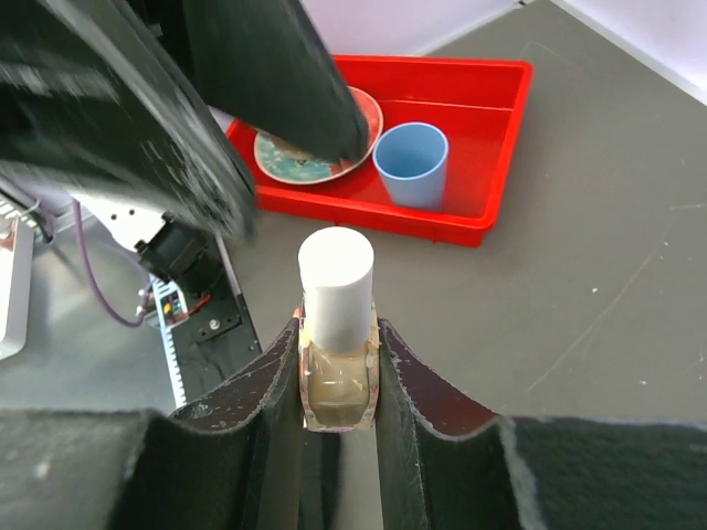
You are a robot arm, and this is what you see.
[request] To drag the tray at pixel (475, 98) toward the middle of the image, which side of it do you hold, left or right?
[reply] left
[request] Were the photo printed and hung upside down on a wall, which of the small polish bottle at pixel (339, 345) or the cup would be seen nearer the ceiling?
[reply] the small polish bottle
